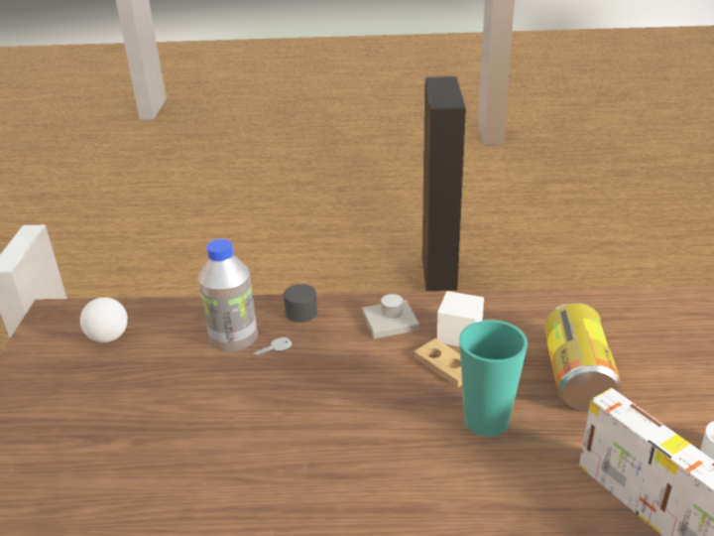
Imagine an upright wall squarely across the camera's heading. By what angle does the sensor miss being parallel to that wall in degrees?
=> 33
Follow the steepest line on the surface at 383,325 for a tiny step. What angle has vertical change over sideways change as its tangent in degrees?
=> 2
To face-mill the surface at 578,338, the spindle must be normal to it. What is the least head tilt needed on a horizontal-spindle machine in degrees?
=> 77
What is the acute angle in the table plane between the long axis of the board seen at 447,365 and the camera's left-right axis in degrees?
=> 50
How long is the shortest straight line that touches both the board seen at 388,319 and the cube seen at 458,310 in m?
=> 0.03
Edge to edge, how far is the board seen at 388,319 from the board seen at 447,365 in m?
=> 0.04
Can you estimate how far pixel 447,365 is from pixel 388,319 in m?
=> 0.11
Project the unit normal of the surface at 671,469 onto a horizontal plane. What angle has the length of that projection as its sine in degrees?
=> 90
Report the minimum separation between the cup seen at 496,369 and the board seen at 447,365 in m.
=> 0.04
